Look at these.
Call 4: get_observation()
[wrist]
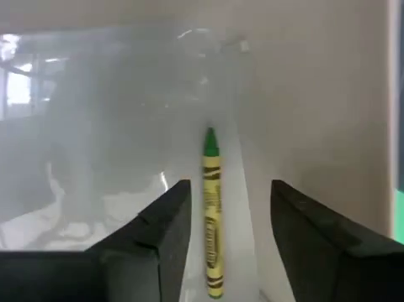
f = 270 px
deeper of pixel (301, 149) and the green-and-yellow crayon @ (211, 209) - the green-and-yellow crayon @ (211, 209)
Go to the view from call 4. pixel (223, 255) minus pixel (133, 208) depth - 21 mm
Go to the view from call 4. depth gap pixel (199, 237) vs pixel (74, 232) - 21 mm
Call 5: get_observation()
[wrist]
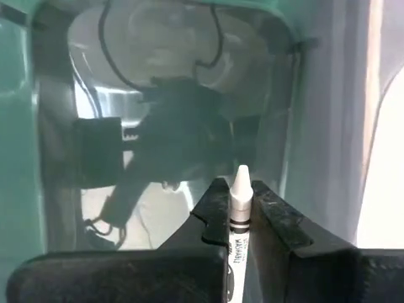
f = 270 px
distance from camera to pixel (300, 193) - 144 mm
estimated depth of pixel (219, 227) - 68 mm
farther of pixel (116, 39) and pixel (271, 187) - pixel (271, 187)
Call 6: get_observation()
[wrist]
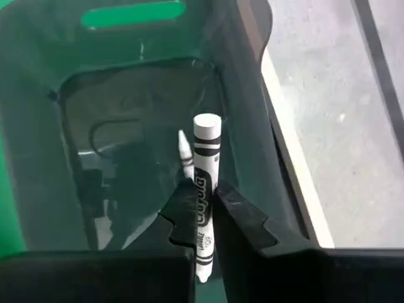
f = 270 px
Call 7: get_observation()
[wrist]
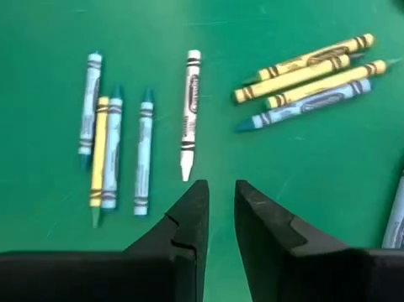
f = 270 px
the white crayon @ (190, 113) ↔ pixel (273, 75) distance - 61 mm
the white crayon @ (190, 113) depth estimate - 185 mm
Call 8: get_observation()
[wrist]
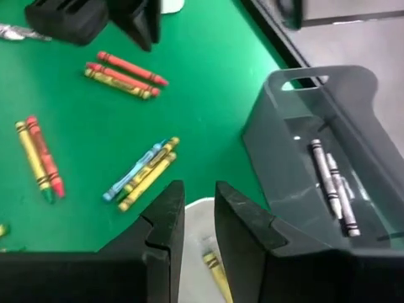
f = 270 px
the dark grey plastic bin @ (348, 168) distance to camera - 336 mm
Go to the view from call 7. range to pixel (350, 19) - 189 mm
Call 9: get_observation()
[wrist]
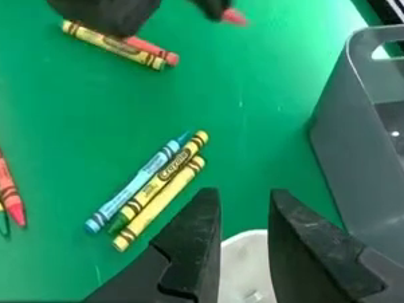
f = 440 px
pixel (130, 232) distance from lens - 255 mm
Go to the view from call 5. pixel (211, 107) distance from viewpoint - 138 mm
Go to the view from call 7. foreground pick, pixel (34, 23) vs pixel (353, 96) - pixel (353, 96)
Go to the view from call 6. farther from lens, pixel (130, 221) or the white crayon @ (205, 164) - pixel (130, 221)
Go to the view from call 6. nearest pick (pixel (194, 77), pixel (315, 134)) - pixel (194, 77)
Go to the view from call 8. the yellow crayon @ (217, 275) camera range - 237 mm
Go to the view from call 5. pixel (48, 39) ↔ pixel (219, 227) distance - 113 mm
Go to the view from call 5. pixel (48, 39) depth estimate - 124 mm
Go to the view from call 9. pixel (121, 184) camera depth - 274 mm
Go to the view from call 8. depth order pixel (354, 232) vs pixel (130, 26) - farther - pixel (354, 232)
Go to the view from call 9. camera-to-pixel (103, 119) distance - 293 mm
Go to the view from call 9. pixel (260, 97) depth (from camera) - 325 mm
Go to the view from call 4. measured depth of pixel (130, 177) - 130 mm
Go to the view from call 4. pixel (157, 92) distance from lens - 127 mm
